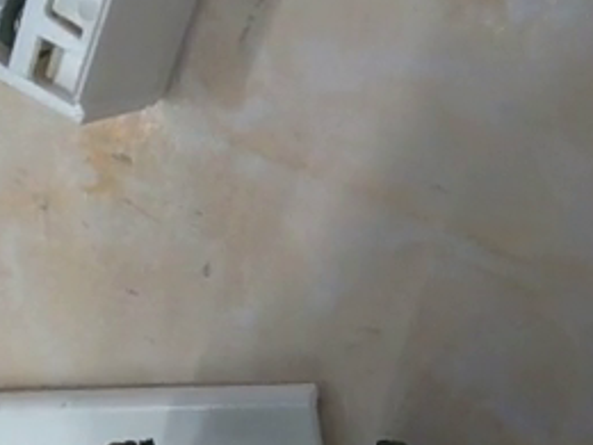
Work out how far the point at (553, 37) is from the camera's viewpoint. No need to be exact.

13 centimetres

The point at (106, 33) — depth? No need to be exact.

13 centimetres

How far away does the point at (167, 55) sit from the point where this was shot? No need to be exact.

14 centimetres

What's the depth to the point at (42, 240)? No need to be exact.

16 centimetres

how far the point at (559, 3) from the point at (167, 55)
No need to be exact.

5 centimetres

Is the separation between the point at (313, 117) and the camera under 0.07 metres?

no

